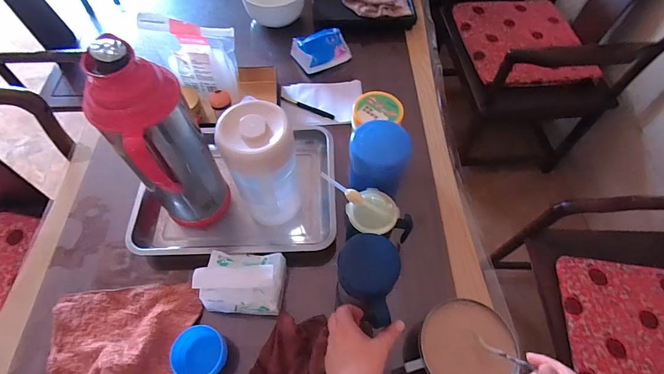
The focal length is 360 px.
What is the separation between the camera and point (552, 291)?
981 mm

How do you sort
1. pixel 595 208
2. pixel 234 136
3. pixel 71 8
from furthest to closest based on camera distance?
pixel 71 8, pixel 595 208, pixel 234 136

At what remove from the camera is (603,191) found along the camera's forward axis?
1.563m

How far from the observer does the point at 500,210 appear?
1577 millimetres

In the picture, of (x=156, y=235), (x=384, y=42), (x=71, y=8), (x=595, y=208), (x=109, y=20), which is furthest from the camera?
(x=109, y=20)

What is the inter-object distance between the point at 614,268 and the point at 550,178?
577 mm

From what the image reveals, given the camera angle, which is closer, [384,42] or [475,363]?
[475,363]

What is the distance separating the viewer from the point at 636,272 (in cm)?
99.0

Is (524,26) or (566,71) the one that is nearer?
(566,71)

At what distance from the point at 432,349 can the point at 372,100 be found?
1.588ft

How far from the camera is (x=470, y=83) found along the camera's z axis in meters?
1.371

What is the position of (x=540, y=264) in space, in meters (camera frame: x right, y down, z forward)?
(0.591, 0.220, 1.017)

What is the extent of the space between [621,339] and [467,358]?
62.9 centimetres

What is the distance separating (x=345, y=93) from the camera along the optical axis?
36.30 inches

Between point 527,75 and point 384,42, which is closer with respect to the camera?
point 384,42

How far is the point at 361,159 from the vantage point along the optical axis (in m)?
0.644

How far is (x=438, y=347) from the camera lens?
1.804 feet

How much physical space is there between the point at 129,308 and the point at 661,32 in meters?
1.729

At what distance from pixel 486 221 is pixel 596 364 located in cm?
79.0

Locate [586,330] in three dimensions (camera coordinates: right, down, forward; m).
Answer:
(0.643, 0.362, 0.907)

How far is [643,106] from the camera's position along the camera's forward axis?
4.275 ft

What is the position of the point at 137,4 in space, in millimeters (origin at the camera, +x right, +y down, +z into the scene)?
(-1012, -951, 1873)

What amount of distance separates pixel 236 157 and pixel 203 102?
0.398 metres
